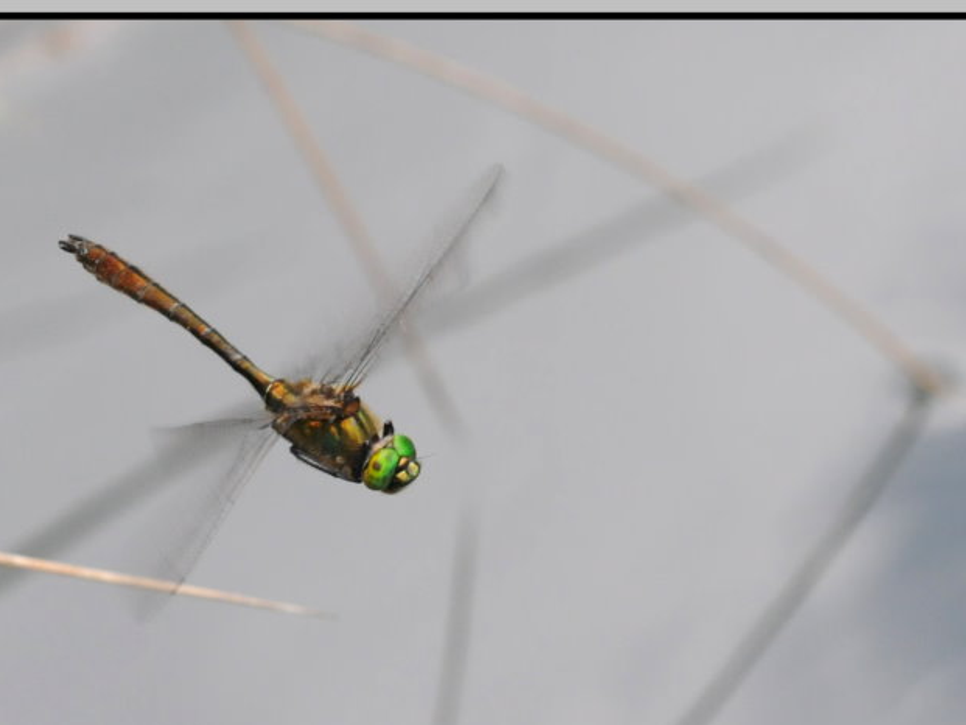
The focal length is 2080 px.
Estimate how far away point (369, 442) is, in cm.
24.7
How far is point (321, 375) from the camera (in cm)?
24.0
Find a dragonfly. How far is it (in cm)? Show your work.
Position in the image: (301, 397)
Endpoints: (189, 428), (493, 192)
Size in the image = sqrt((493 - 189)**2 + (428 - 192)**2) = 385 px
Real size ~ 4.5 cm
Distance from the camera = focal length * real size / size in the image = 2080 * 4.5 / 385 = 24.3 cm
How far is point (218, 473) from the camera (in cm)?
22.8
